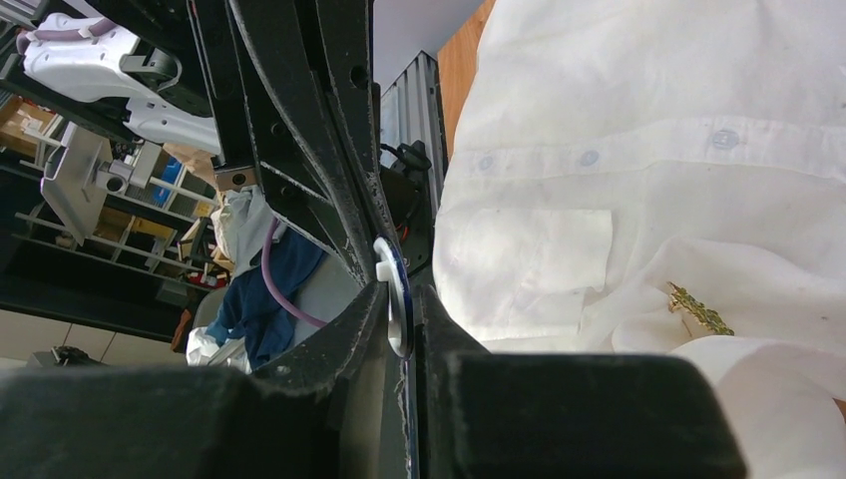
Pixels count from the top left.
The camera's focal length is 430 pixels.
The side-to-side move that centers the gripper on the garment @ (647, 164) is 149 millimetres right.
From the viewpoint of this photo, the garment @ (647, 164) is 266 millimetres away.
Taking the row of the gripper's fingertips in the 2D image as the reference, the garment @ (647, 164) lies above it.
